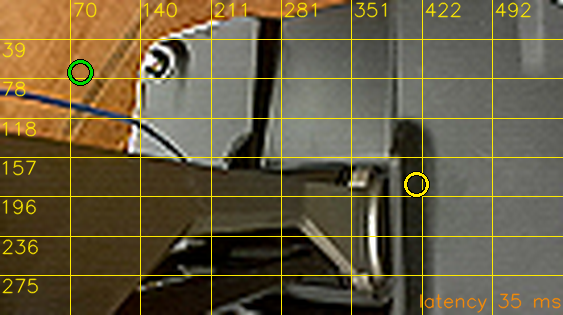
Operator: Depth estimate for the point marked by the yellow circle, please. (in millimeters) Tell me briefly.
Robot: 369 millimeters, roughly.
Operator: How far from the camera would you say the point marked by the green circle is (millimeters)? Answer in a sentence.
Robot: Its depth is about 1140 millimeters.
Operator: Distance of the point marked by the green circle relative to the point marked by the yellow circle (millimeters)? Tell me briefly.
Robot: Close to 1094 millimeters.
